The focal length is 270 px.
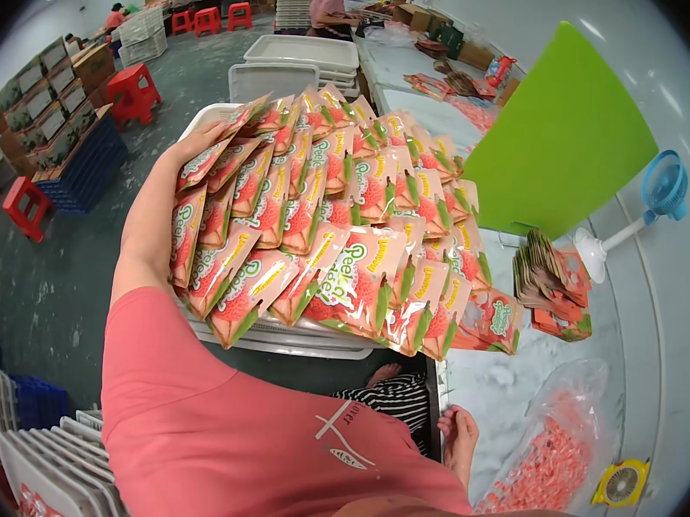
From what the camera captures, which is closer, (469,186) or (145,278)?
(145,278)

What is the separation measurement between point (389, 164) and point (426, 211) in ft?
0.345

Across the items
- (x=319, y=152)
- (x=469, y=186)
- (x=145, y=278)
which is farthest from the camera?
(x=469, y=186)

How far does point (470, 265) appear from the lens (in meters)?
0.450

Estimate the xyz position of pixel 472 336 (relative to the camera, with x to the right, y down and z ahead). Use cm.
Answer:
(31.4, 18.7, 57.8)

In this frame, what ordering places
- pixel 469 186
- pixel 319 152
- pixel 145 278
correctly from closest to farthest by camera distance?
pixel 145 278
pixel 319 152
pixel 469 186

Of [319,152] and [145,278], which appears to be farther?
[319,152]

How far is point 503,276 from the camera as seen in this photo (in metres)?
0.685

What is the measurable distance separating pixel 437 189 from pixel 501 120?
0.201 meters

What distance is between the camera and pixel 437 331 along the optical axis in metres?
0.394

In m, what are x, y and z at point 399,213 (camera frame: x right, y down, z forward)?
(0.093, -0.076, 0.441)

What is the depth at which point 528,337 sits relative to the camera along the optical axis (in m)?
0.606

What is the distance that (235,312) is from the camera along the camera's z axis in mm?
343

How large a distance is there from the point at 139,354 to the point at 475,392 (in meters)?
0.655

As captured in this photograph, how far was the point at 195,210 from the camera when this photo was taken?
13.89 inches

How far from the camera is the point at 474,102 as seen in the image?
109.9cm

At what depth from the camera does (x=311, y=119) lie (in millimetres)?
483

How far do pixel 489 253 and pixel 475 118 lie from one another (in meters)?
0.745

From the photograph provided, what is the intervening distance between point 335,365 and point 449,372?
0.571m

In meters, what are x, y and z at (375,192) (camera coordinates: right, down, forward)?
(0.051, -0.109, 0.428)

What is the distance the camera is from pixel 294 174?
1.367ft

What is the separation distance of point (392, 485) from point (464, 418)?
0.348 meters
